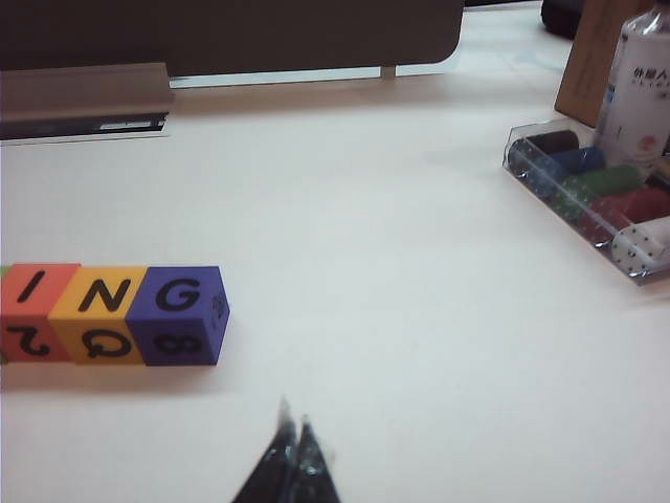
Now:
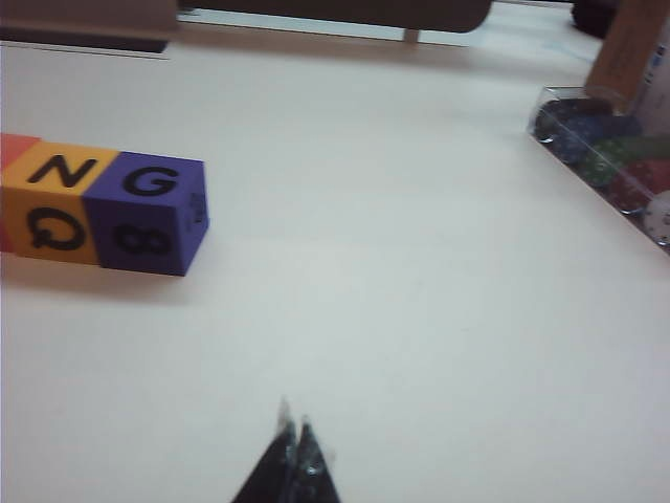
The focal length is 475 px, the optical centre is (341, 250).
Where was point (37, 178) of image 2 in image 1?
[85, 306]
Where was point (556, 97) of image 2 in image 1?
[524, 136]
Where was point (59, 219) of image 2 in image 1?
[108, 336]
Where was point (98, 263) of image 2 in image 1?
[144, 362]
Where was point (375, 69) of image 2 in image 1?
[358, 116]
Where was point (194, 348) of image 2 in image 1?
[232, 433]
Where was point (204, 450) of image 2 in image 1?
out of view
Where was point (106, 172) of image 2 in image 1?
[140, 291]
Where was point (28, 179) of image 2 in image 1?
[79, 308]
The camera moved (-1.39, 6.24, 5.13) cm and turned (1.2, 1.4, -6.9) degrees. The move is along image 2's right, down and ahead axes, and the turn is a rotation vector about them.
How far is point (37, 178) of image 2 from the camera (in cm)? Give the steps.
Same point in image 1: (85, 306)
Lens distortion: small
With the camera's turn undone = (85, 306) rotated by (-1.2, -1.4, 6.9) degrees = (64, 285)
Parallax in y = 285 - 178 = 107 px
Pixels from centre = 285 - 250 = 35 px
Depth = (focal length · move down - pixels from centre · move ahead) / parallax = (475 · 6.24 - 35 · 5.13) / 107 = (2964 - 179.55) / 107 = 2784.45 / 107 = 26.0 cm
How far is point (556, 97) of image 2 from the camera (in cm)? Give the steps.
Same point in image 1: (524, 136)
Lens distortion: small
With the camera's turn undone = (524, 136) rotated by (-1.2, -1.4, 6.9) degrees = (522, 169)
Parallax in y = 169 - 97 = 72 px
Pixels from centre = 169 - 250 = -81 px
Depth = (focal length · move down - pixels from centre · move ahead) / parallax = (475 · 6.24 - (-81) · 5.13) / 72 = (2964 - (-415.53)) / 72 = 3379.53 / 72 = 46.9 cm
